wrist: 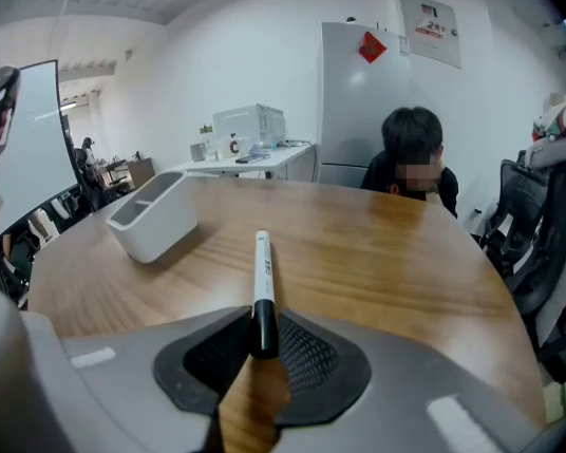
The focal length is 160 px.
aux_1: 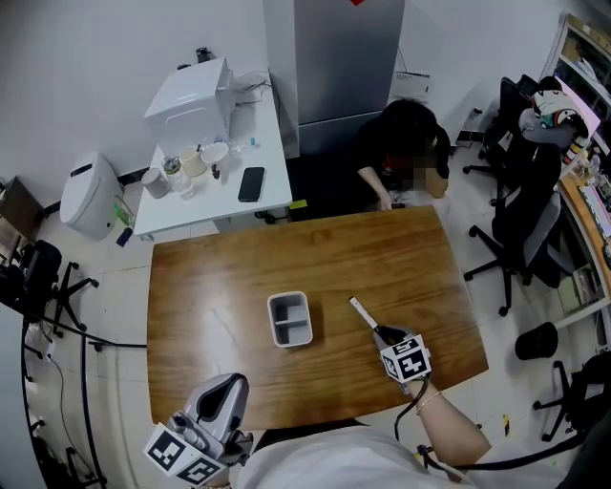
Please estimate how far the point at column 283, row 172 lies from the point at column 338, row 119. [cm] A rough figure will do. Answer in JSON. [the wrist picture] {"answer_cm": 72}
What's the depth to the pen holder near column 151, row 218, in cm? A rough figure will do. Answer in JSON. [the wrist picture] {"answer_cm": 16}
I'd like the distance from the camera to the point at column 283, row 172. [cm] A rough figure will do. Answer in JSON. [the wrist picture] {"answer_cm": 143}
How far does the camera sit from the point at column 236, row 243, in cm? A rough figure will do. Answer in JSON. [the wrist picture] {"answer_cm": 21}
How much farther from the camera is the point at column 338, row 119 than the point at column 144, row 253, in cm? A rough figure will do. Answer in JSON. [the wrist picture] {"answer_cm": 63}
